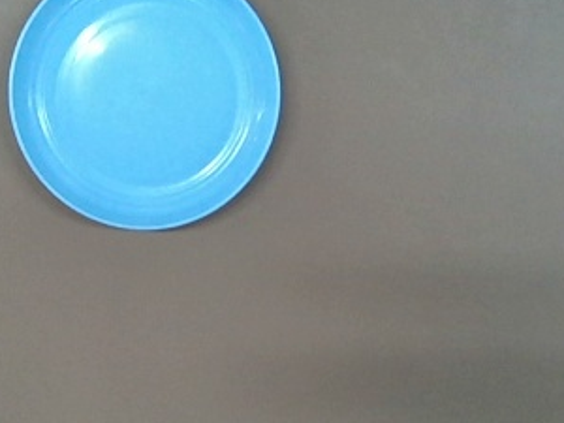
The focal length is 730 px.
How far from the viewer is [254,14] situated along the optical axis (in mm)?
528

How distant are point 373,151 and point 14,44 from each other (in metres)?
0.286

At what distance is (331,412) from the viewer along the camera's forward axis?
0.605 metres

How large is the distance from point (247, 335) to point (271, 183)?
0.124 meters

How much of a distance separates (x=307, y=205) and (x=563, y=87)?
212mm

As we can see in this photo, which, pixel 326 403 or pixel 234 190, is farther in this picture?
pixel 326 403

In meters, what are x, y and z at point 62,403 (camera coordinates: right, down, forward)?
(-0.179, 0.158, 0.574)

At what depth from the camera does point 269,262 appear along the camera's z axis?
58.0 cm

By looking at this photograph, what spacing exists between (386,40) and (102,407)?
36.5 cm

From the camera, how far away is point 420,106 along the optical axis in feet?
1.894

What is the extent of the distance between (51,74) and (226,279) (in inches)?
8.17

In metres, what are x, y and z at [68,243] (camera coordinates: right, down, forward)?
(-0.168, 0.025, 0.556)

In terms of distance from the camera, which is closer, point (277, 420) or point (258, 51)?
point (258, 51)

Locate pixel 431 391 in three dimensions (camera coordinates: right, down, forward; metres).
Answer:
(0.120, 0.148, 0.614)

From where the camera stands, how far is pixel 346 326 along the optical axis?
0.596m

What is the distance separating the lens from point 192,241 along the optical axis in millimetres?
569

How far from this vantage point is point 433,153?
23.00 inches

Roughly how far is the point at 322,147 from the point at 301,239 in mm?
73

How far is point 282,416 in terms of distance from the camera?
1.970ft

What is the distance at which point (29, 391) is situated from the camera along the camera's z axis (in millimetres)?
569

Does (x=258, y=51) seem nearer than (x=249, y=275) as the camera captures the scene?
Yes
